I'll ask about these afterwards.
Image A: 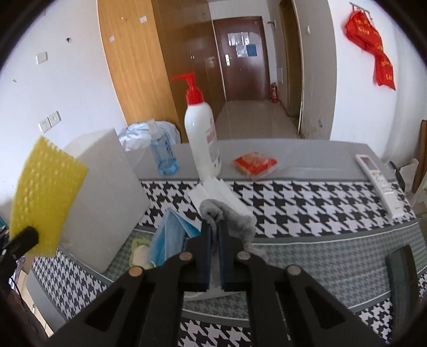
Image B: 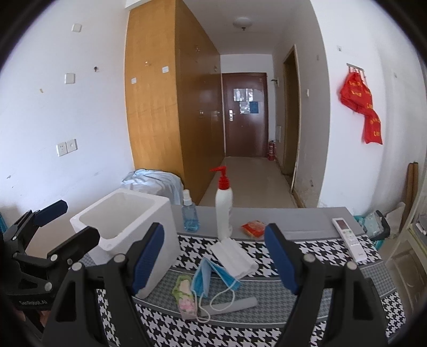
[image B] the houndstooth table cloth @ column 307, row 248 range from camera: 35.5 centimetres
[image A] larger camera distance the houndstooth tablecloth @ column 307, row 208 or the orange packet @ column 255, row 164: The orange packet
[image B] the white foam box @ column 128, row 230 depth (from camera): 23.3 centimetres
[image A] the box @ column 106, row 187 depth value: 19.7 centimetres
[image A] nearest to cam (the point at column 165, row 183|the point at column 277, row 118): The point at column 165, row 183
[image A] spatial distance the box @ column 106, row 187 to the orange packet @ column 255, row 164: 25.4 centimetres
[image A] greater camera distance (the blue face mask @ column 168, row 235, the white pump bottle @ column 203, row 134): The white pump bottle
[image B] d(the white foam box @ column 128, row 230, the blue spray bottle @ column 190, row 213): 22.7 centimetres
